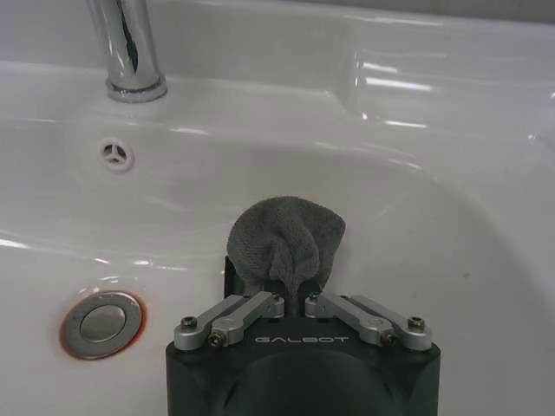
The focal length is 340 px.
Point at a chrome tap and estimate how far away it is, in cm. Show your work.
Location: (135, 80)
Endpoints: (104, 53), (152, 42)
Apparent size = √((152 − 104)² + (53 − 42)²) = 49 px
True size ≈ 3.9 cm
Distance from the camera = focal length × true size ÷ apparent size = 340 × 3.9 ÷ 49 = 27.1 cm
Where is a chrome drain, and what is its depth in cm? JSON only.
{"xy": [105, 321], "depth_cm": 27.3}
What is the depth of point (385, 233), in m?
0.248
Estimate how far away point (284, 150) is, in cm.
26.2
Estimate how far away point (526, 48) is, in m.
0.288
